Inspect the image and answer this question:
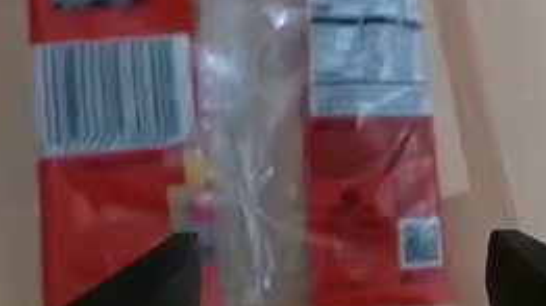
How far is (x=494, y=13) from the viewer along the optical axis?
199 millimetres

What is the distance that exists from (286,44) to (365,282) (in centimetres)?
6.4

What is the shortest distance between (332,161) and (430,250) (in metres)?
0.035

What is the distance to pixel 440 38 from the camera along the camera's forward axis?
7.70 inches

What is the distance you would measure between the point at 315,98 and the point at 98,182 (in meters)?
0.058

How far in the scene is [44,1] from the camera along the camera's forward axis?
0.169 m

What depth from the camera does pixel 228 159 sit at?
170mm

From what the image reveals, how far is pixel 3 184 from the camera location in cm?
17.7

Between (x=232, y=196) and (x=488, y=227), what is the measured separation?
0.074 metres

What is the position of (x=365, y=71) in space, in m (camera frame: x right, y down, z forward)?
(0.025, -0.022, 0.179)

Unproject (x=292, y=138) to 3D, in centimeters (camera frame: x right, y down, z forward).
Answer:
(0.5, -0.4, 17.3)

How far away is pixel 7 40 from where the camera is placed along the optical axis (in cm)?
18.3

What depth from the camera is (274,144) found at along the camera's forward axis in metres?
0.172

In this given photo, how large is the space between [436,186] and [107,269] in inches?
3.43

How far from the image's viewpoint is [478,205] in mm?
190

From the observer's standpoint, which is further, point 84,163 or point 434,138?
point 434,138

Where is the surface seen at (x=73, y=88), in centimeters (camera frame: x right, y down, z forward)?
(-4.8, -1.6, 16.7)

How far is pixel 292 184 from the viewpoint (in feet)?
0.564

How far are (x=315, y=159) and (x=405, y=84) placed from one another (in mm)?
33
